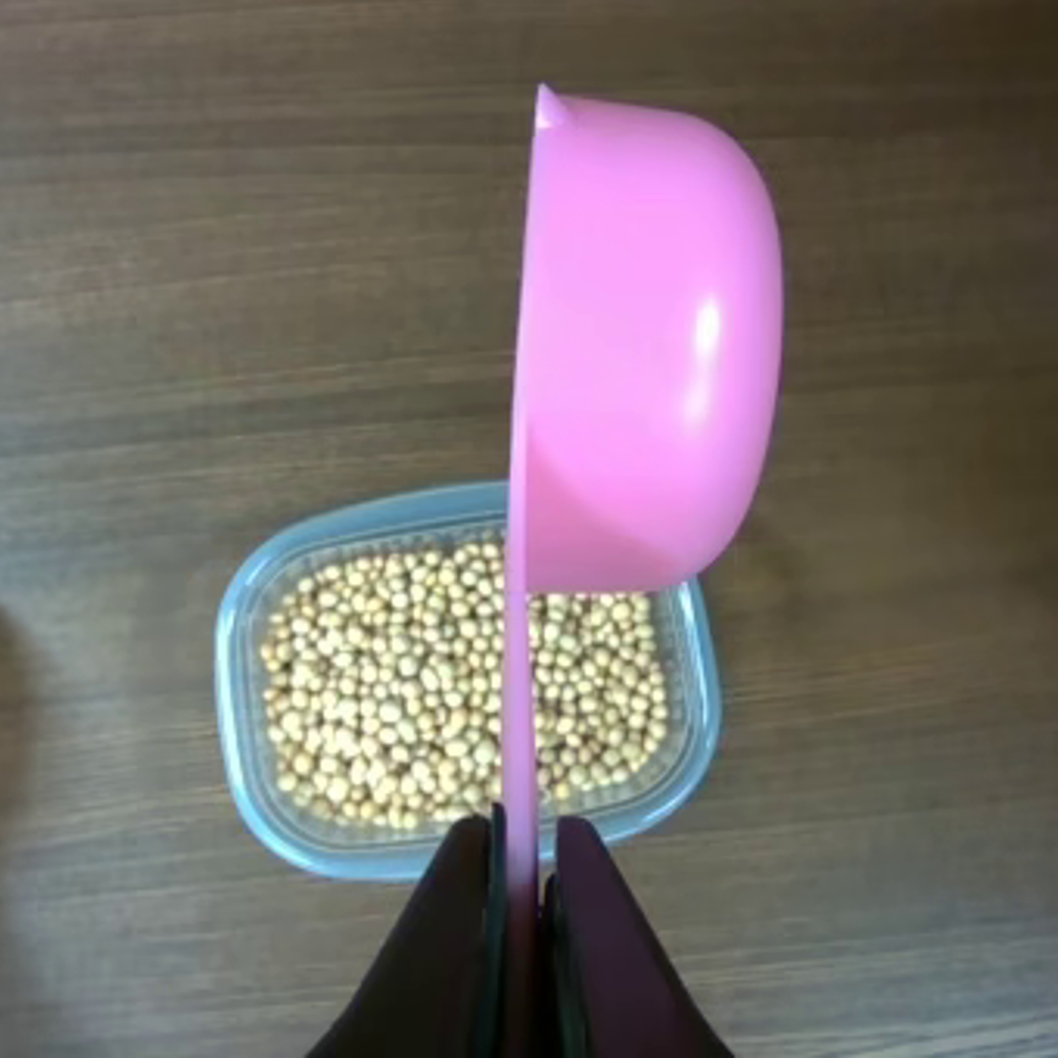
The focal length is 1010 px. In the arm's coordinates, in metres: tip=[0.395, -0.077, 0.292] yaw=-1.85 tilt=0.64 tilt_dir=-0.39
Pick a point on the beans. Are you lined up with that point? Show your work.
Beans: at (427, 686)
Where the gripper would land if lowered straight down: (466, 753)
Gap right in the image ≈ -0.014 m
Gap up in the image ≈ 0.022 m
Image right, in the arm's axes = (cos(yaw), sin(yaw)) = (cos(-1.85), sin(-1.85)) = (-0.276, -0.961)
Image up, in the arm's axes = (-sin(yaw), cos(yaw)) = (0.961, -0.276)
Move = gap right × image right + gap up × image up = -0.014 × (-0.276, -0.961) + 0.022 × (0.961, -0.276) = (0.025, 0.007) m
New position = tip + move = (0.395, -0.077) + (0.025, 0.007) = (0.420, -0.070) m
Length of the move = √(0.025² + 0.007²) = 0.026 m
Lined up (within 0.02 m)? 0.026 ≥ 0.02, so no
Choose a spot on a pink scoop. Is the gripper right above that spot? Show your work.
Pink scoop: at (645, 346)
Where the gripper would land if lowered straight down: (466, 753)
Gap right in the image ≈ 0.013 m
Gap up in the image ≈ 0.055 m
Image right, in the arm's axes = (cos(yaw), sin(yaw)) = (cos(-1.85), sin(-1.85)) = (-0.276, -0.961)
Image up, in the arm's axes = (-sin(yaw), cos(yaw)) = (0.961, -0.276)
Move = gap right × image right + gap up × image up = 0.013 × (-0.276, -0.961) + 0.055 × (0.961, -0.276) = (0.049, -0.028) m
New position = tip + move = (0.395, -0.077) + (0.049, -0.028) = (0.444, -0.105) m
Length of the move = √(0.049² + (-0.028)²) = 0.056 m
Lined up (within 0.02 m)? 0.056 ≥ 0.02, so no
